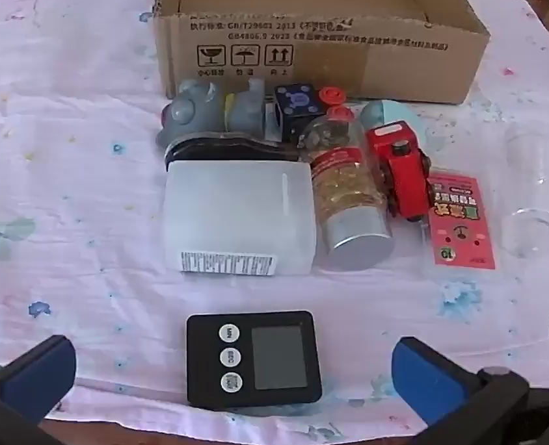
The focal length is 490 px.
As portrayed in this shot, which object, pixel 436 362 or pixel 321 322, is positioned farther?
pixel 321 322

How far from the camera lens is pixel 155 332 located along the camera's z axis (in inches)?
10.02

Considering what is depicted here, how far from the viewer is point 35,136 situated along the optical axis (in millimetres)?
325

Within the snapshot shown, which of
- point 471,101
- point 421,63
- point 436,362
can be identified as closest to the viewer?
point 436,362

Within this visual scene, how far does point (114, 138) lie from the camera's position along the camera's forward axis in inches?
13.11

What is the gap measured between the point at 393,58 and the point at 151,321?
9.85 inches

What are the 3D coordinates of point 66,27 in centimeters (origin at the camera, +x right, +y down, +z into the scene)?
(-19.6, -18.8, 40.7)

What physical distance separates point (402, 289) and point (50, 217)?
226mm

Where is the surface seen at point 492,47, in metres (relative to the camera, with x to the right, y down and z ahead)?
(0.236, -0.185, 0.457)

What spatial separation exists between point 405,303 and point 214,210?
125mm

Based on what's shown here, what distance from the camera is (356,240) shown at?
26.1 centimetres

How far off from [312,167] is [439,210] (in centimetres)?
9.2

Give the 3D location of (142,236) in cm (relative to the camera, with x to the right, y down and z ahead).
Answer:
(-8.1, 0.9, 28.9)

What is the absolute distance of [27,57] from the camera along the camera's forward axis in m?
0.376

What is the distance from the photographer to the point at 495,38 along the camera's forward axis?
1.546ft

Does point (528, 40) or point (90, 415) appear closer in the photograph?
point (90, 415)

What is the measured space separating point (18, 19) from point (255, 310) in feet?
1.262

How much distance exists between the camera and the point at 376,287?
0.284 meters

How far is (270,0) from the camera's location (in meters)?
0.438

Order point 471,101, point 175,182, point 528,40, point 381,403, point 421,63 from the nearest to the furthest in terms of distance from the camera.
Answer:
point 381,403, point 175,182, point 421,63, point 471,101, point 528,40

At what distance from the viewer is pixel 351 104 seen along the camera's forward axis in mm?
371

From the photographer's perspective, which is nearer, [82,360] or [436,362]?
[436,362]

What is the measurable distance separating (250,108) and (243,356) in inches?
6.09
